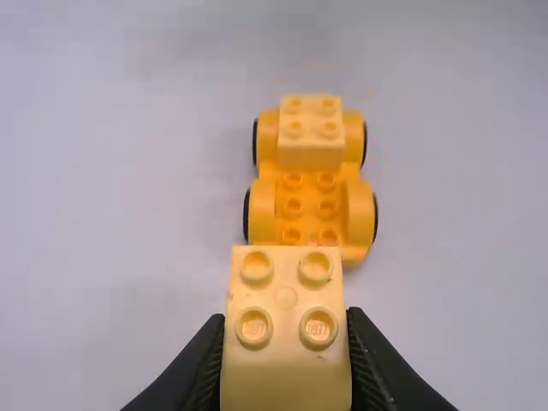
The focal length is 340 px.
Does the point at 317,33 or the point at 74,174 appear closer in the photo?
the point at 74,174

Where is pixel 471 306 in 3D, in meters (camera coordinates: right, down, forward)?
(0.090, 0.046, 0.157)

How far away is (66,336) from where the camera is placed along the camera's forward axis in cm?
15.3

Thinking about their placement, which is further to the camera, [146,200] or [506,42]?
[506,42]

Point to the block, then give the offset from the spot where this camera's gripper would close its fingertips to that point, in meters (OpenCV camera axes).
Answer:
(284,335), offset (0.000, -0.002, -0.010)

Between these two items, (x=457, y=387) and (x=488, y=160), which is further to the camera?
(x=488, y=160)

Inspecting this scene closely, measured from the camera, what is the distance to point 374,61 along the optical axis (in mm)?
257

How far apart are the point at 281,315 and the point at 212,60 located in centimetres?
23.3

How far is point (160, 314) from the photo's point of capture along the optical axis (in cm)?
15.8

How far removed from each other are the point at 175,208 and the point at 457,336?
156 mm

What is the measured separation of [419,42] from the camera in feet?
0.881

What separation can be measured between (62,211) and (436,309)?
20.6 cm

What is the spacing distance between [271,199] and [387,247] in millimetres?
68

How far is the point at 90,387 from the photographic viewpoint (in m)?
0.142

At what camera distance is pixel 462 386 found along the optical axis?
0.139 meters

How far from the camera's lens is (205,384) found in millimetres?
68

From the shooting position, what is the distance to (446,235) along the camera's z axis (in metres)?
0.177

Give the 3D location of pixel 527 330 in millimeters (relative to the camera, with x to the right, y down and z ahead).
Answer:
(112, 55, 151)
